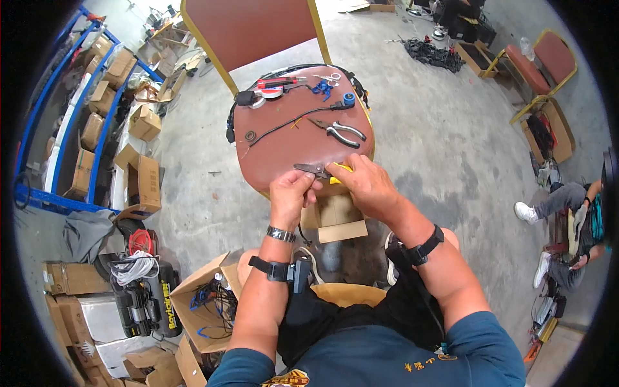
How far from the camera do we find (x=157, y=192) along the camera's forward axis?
3.563ft

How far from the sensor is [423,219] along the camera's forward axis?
0.305 m

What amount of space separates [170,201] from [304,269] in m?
1.220

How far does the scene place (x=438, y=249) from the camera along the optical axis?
283mm

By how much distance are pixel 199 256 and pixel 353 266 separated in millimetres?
850

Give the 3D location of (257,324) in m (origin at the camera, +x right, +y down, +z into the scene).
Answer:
(-0.102, 0.226, 0.289)

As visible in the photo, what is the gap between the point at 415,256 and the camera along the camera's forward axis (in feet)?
1.000

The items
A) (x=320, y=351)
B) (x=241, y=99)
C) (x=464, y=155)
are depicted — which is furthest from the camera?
(x=464, y=155)

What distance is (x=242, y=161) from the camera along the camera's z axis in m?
0.530

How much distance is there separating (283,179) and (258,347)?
31.5 centimetres

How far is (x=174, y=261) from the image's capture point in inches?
39.70

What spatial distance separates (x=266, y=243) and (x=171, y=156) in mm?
1310

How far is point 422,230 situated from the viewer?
0.298m

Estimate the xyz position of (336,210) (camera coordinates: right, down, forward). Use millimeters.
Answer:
(98, 65, 905)

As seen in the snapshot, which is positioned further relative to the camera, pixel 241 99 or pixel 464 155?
pixel 464 155

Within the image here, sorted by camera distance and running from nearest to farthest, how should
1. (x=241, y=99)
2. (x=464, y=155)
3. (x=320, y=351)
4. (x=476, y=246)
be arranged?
(x=320, y=351)
(x=241, y=99)
(x=476, y=246)
(x=464, y=155)

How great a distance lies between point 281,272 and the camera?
0.340 m

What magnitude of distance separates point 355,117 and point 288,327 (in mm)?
569

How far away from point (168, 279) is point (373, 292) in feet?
3.538

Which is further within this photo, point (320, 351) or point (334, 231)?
point (334, 231)

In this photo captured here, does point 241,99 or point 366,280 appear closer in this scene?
point 241,99

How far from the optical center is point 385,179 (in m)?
0.338

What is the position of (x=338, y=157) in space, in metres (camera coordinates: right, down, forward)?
(0.059, -0.096, 0.480)
